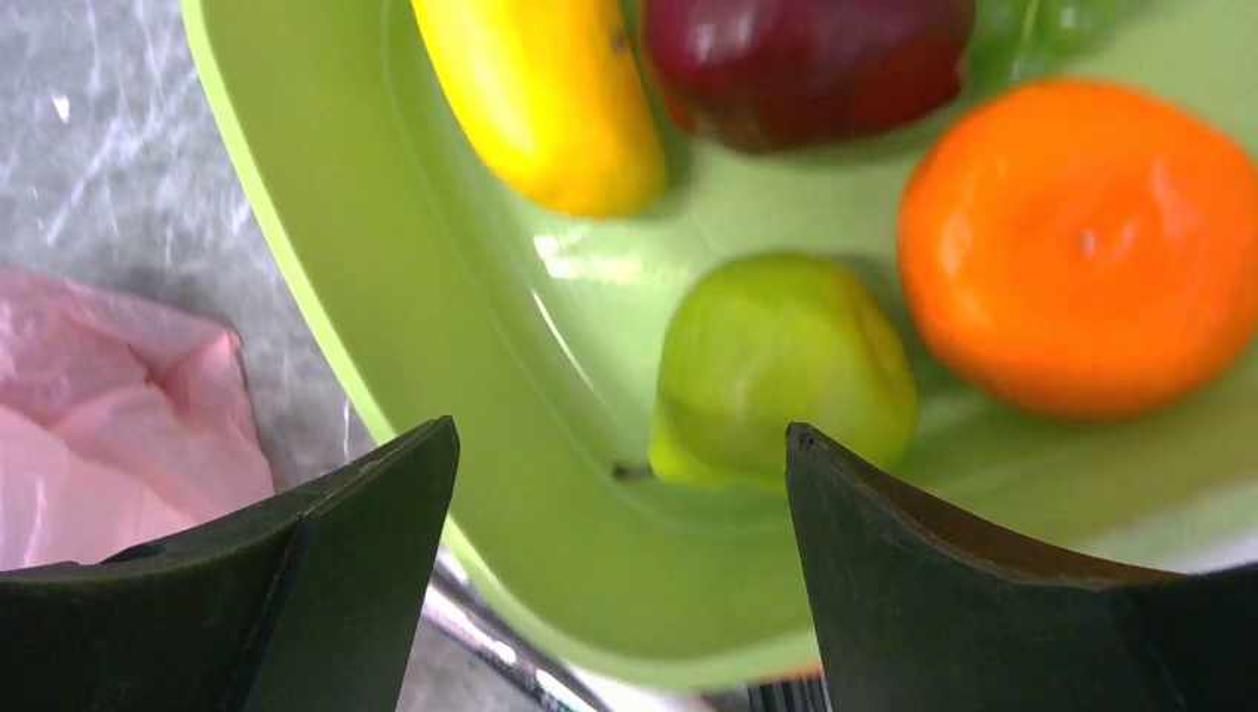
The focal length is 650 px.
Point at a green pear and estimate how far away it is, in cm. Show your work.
Location: (779, 364)
Edges: (661, 362), (914, 381)
Apparent size = √((914 − 661)² + (381 − 362)²) = 254 px
True size ≈ 6.9 cm
Distance = focal length × true size ÷ apparent size = 650 × 6.9 ÷ 254 = 17.7 cm
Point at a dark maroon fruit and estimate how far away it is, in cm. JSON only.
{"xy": [800, 54], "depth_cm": 15.0}
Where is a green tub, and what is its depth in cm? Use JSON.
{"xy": [445, 297], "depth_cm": 22.1}
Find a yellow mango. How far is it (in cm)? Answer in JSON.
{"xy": [551, 88], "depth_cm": 18.2}
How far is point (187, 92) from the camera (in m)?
0.291
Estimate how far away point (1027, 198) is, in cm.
14.8
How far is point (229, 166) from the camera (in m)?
0.289
